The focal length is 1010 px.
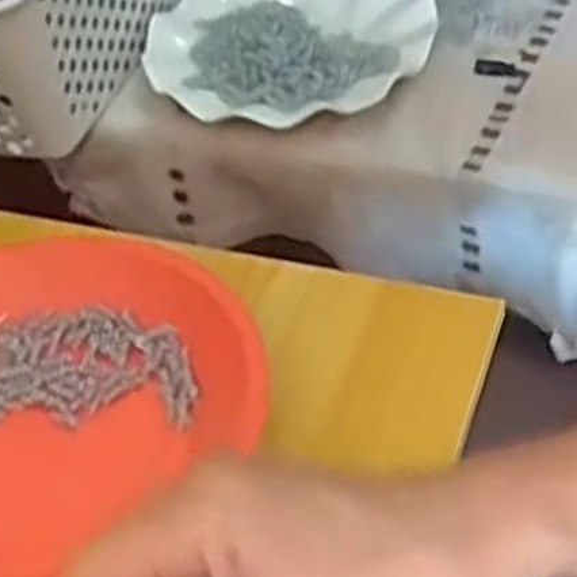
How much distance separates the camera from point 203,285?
445mm

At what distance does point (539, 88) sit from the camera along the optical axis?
2.001ft

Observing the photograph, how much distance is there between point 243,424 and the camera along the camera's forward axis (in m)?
0.41

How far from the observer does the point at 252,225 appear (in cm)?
67.1

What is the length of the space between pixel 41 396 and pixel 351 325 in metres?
0.14

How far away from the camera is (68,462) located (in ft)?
1.36

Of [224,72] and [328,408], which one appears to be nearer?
[328,408]

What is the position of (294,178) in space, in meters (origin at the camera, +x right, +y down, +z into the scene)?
(0.004, -0.066, 0.615)

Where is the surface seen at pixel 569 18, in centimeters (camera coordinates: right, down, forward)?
(18.2, -17.4, 65.2)

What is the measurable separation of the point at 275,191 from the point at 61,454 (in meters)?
0.26

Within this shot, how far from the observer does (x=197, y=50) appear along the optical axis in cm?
67.2

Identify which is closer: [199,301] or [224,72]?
[199,301]

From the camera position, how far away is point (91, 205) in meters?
0.70

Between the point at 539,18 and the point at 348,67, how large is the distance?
0.14 metres

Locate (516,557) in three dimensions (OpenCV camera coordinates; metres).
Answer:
(0.062, 0.073, 0.268)

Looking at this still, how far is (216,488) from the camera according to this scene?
0.27 metres

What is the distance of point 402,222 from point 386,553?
368mm

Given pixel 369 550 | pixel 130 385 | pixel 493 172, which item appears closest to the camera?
pixel 369 550

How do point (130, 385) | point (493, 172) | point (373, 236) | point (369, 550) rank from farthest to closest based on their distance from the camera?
point (373, 236)
point (493, 172)
point (130, 385)
point (369, 550)

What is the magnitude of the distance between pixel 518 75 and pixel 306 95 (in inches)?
5.17

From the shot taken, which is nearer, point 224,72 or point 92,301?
point 92,301

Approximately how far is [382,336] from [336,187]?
0.16 m

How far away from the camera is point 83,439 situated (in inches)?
16.59
